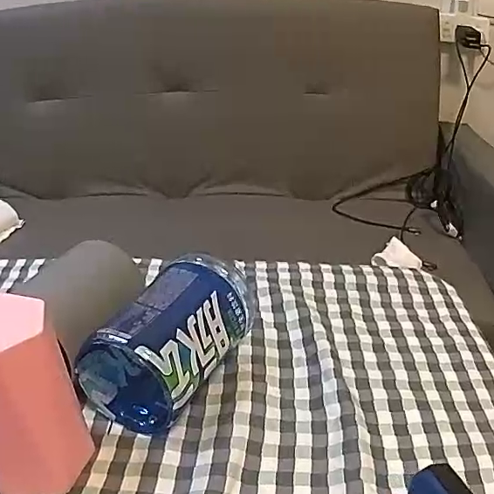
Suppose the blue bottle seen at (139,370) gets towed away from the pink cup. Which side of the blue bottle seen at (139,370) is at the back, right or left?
Left
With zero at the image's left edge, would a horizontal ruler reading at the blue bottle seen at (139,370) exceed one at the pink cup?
Yes
